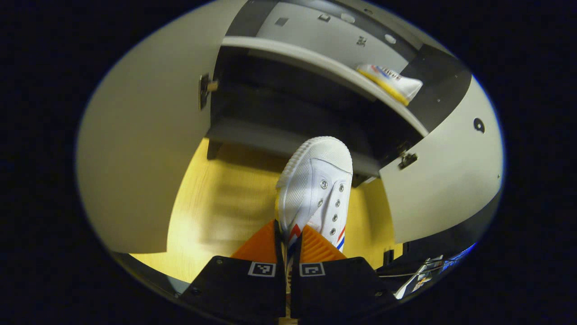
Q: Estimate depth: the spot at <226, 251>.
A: 20.6 cm.
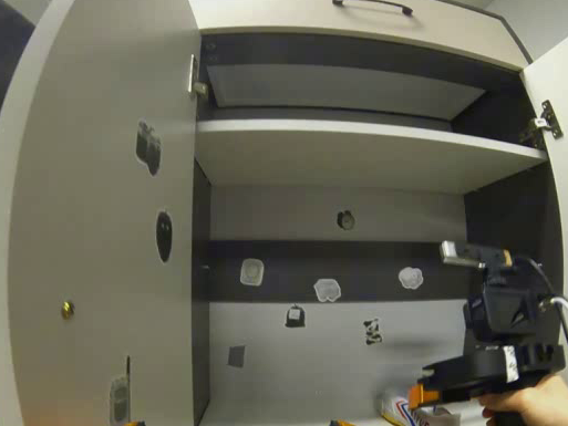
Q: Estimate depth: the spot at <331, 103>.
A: 63.6 cm.
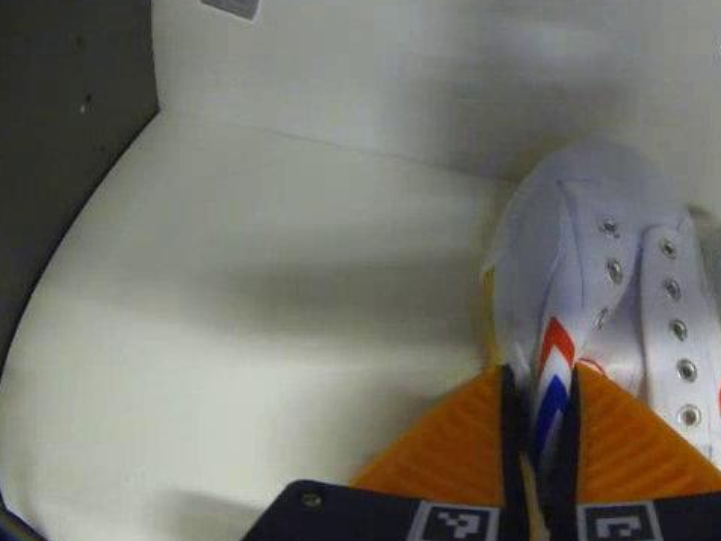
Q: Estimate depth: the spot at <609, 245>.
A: 14.4 cm.
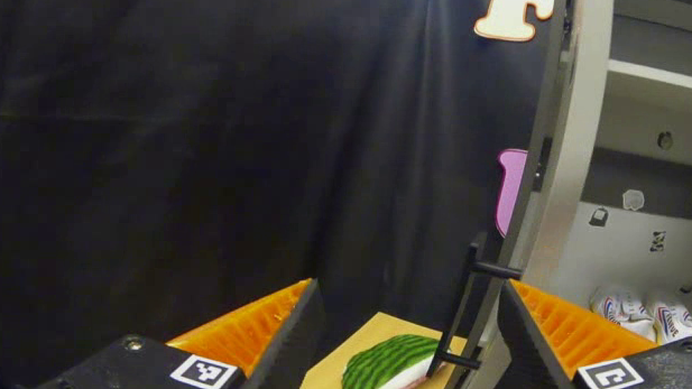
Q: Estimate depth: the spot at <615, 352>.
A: 7.3 cm.
